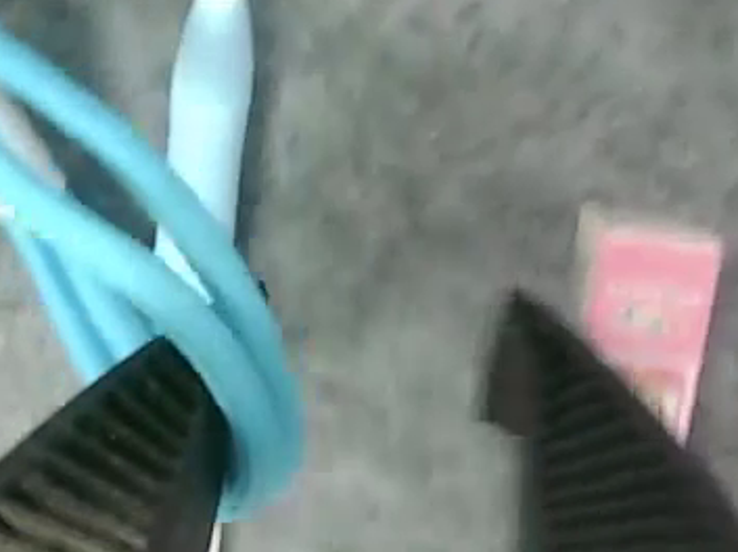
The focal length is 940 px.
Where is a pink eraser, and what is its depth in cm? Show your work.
Position in the image: (647, 310)
Opposite edges: (578, 312), (708, 336)
Span in the image = sqrt((708 - 578)**2 + (336 - 312)**2) = 132 px
Physical span ~ 1.7 cm
Depth = focal length * physical span / span in the image = 940 * 1.7 / 132 = 12.1 cm
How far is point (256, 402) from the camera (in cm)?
11.2
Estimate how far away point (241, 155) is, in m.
0.139
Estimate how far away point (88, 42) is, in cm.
13.6
